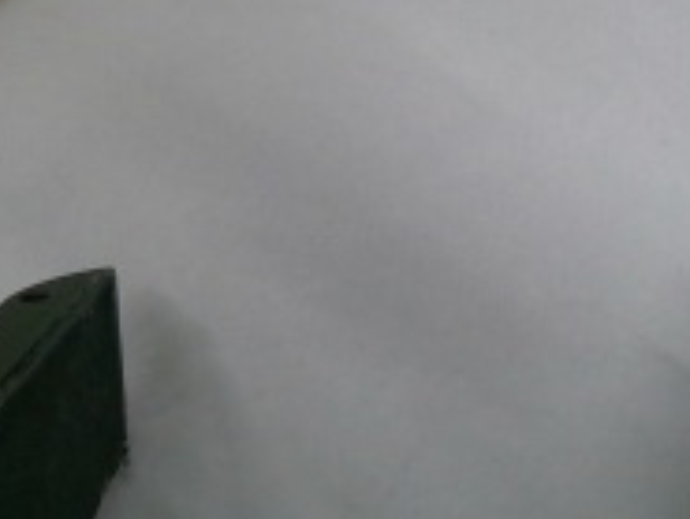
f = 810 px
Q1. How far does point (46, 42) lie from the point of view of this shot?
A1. 14.0 centimetres

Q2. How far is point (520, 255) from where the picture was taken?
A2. 12.2 centimetres

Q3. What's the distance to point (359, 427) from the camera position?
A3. 11.0 centimetres

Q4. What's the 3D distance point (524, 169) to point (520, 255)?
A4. 1.5 centimetres

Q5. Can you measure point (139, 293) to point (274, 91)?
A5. 4.1 centimetres

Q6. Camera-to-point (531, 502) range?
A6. 10.6 centimetres

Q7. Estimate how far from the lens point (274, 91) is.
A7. 13.5 centimetres

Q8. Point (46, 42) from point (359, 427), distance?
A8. 8.6 centimetres

